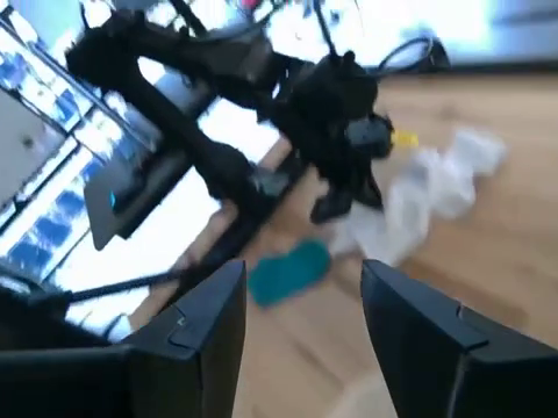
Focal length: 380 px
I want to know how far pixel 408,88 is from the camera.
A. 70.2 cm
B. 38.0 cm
A. 70.2 cm
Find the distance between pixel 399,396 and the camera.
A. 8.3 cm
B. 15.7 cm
A. 8.3 cm
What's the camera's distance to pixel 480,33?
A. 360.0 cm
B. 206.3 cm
B. 206.3 cm
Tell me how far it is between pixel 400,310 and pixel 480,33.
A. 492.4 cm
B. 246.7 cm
B. 246.7 cm
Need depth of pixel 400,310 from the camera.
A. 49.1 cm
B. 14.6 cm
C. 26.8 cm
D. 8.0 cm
D. 8.0 cm
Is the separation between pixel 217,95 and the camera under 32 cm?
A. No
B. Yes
A. No
